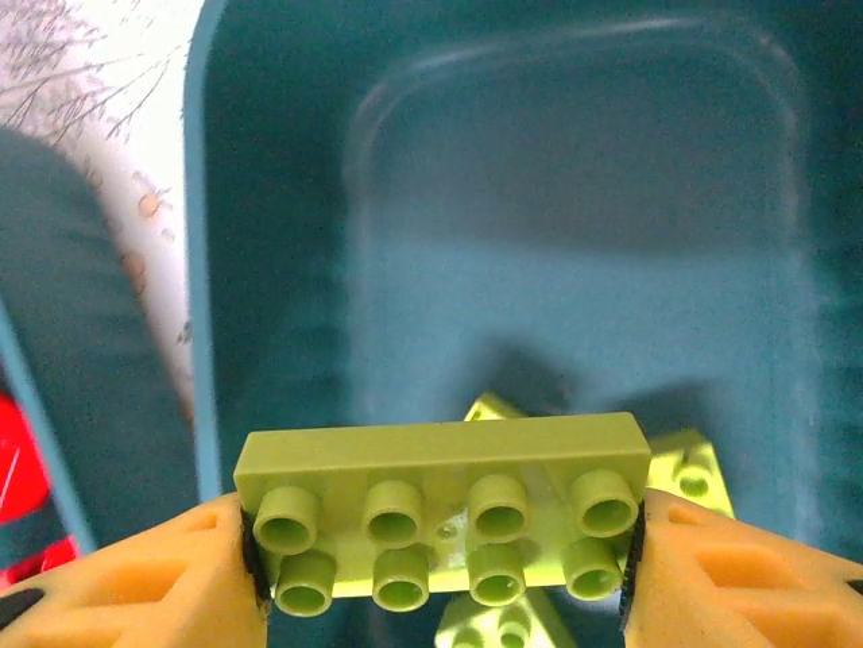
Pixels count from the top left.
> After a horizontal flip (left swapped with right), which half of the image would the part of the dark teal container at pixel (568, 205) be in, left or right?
Left
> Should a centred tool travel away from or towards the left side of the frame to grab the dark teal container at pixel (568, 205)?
Away from
